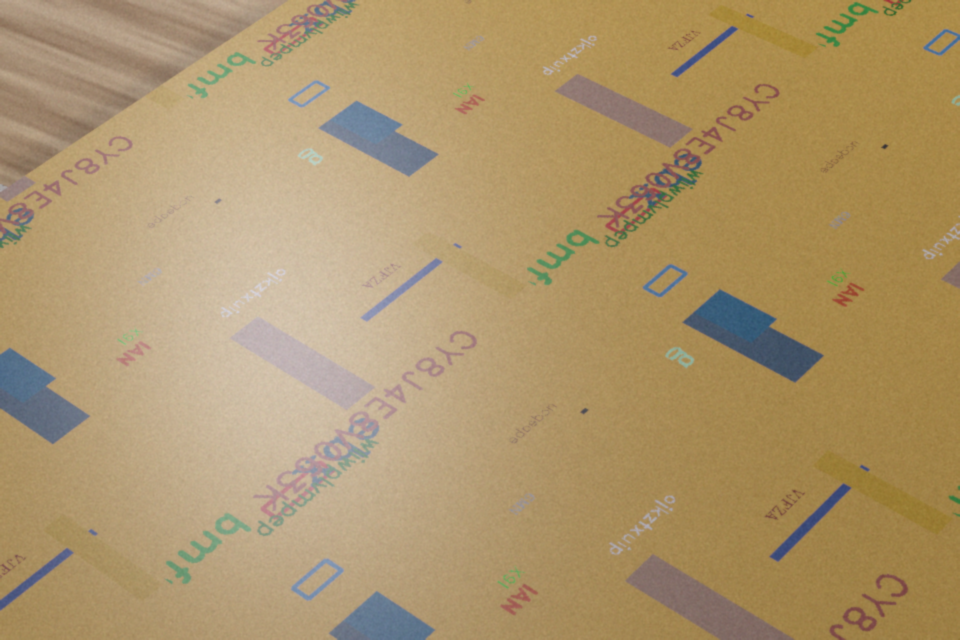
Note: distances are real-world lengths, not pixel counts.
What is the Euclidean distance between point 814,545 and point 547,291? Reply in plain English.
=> A straight line from point 814,545 to point 547,291 would be 7.3 centimeters long.
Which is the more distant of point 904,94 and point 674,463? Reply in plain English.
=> For point 904,94 versus point 674,463, the deeper object is point 904,94.
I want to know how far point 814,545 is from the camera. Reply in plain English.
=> The distance between the lens and point 814,545 is 36.4 centimeters.
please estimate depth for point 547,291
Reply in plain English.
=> In camera coordinates, point 547,291 has a depth of 41.0 centimeters.
